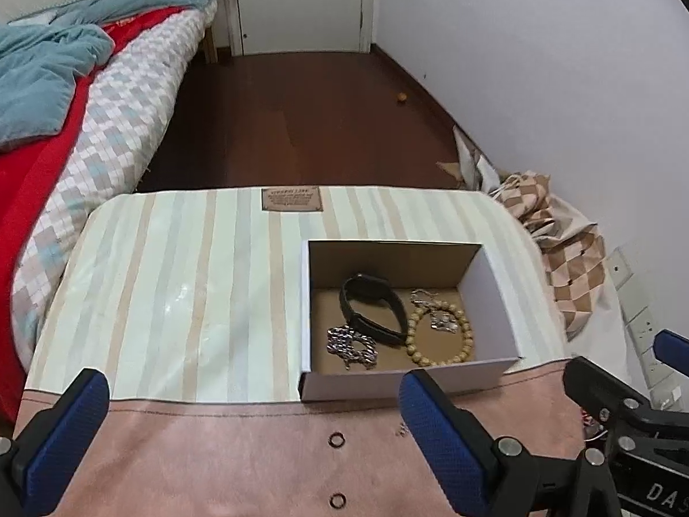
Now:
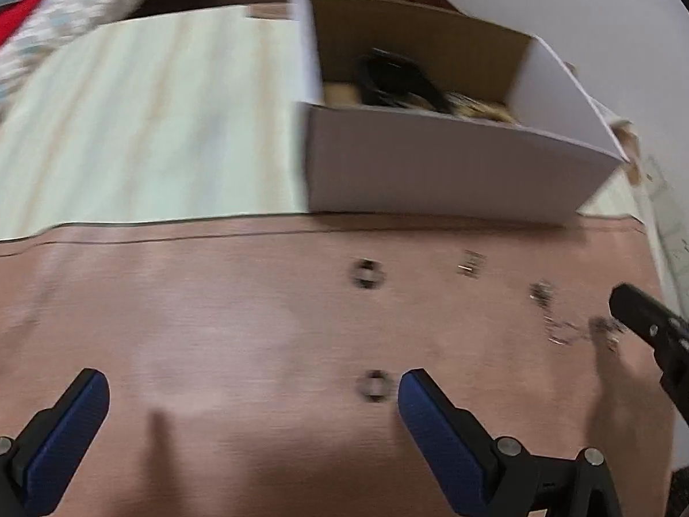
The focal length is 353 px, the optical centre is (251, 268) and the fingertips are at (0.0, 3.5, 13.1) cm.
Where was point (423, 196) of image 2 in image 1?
[374, 394]
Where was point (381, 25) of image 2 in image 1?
[362, 256]
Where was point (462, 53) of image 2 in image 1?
[423, 265]
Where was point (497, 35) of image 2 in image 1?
[452, 249]
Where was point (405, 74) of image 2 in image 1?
[378, 288]
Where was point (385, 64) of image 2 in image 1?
[363, 284]
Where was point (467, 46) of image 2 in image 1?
[428, 261]
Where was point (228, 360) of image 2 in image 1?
[254, 488]
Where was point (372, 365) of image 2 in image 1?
[337, 490]
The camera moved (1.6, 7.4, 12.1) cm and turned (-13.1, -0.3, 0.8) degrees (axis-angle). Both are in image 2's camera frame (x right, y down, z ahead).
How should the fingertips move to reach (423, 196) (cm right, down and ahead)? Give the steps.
In image 1: (374, 394)
Lens distortion: too large to triangulate
Depth: about 15.7 cm
Right of the camera: about 8.4 cm
Down from the camera: about -3.5 cm
From the fingertips = (right, down, depth) - fingertips = (8.4, -3.5, 15.7) - (0.0, 3.5, 13.1) = (8.4, -7.0, 2.6) cm
Between the fingers? no
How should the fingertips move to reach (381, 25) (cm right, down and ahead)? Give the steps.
In image 1: (362, 256)
Lens distortion: too large to triangulate
Depth: about 17.6 cm
Right of the camera: about 8.3 cm
Down from the camera: about -15.6 cm
From the fingertips = (right, down, depth) - fingertips = (8.3, -15.6, 17.6) - (0.0, 3.5, 13.1) = (8.3, -19.1, 4.5) cm
Between the fingers? no
